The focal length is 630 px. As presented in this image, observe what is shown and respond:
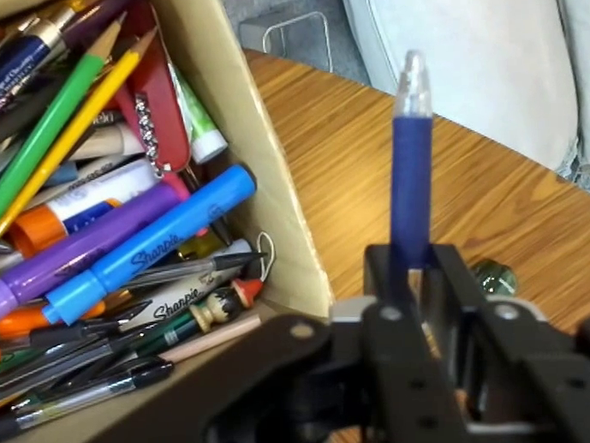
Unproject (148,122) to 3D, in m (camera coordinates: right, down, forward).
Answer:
(-0.073, -0.049, 0.312)

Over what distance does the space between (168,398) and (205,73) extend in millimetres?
241

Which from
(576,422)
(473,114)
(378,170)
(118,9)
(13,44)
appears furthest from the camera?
(473,114)

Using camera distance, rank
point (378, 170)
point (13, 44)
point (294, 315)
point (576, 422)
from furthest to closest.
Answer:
point (378, 170), point (13, 44), point (294, 315), point (576, 422)

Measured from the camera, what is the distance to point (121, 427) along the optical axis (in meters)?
0.094

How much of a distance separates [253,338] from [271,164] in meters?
0.197

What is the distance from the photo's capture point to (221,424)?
9.6cm

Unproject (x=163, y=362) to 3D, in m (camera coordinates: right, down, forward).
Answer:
(-0.069, 0.074, 0.330)

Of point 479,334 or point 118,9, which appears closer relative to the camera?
point 479,334

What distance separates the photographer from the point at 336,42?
96.9cm

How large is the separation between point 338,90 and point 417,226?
0.274 meters

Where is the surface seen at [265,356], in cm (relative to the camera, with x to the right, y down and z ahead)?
(-0.5, 2.4, 11.2)

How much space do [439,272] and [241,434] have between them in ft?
0.233

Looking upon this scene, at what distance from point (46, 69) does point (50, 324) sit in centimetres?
12.1

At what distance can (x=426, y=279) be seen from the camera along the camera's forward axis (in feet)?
0.544

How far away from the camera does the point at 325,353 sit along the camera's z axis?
0.391 feet

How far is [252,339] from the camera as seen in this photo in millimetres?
117

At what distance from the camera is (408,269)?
0.161 metres

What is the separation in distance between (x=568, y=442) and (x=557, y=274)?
529mm

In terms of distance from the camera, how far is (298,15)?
915 millimetres

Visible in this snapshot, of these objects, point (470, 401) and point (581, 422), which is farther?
point (470, 401)

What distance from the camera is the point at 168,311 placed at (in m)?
0.345

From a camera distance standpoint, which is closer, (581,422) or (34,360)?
(581,422)
